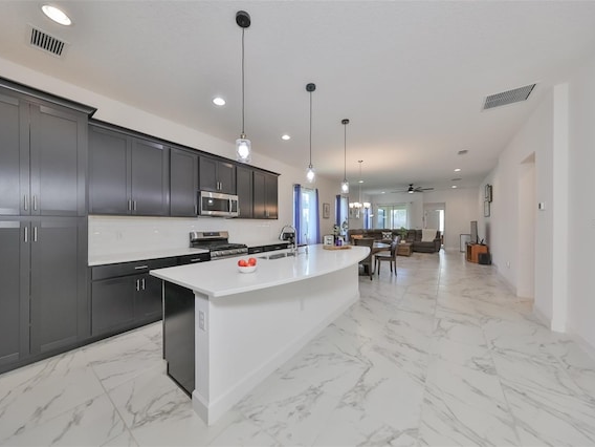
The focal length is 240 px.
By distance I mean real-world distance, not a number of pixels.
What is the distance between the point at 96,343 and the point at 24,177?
5.66ft

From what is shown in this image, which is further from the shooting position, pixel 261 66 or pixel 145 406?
pixel 261 66

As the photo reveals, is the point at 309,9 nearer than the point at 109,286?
Yes

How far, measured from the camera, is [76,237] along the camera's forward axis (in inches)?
91.4

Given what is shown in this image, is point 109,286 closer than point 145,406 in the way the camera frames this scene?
No

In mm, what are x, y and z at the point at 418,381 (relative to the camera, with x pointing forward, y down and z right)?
(1920, 1256, 964)

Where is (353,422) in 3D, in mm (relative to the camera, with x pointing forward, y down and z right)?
(1527, 1263, 356)

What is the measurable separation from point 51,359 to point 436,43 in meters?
4.46

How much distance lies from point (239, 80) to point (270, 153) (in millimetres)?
2784

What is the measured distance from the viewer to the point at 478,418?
1557mm

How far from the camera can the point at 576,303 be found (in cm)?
254

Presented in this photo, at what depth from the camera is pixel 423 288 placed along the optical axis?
461 centimetres

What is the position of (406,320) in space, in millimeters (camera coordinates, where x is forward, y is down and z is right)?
(3107, 1250, 1412)

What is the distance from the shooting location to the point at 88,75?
8.18 feet

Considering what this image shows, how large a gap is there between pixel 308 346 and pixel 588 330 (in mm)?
2698

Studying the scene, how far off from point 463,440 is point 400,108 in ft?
11.2

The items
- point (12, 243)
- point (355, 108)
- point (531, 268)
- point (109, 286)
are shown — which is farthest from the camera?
point (531, 268)

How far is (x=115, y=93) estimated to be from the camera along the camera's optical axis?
287 centimetres

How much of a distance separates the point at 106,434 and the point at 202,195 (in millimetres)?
2874

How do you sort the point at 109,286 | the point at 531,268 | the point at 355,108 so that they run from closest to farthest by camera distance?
the point at 109,286 < the point at 355,108 < the point at 531,268

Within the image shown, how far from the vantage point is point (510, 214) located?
15.0 feet

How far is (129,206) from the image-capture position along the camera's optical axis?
2.93m

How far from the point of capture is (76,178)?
2.33m
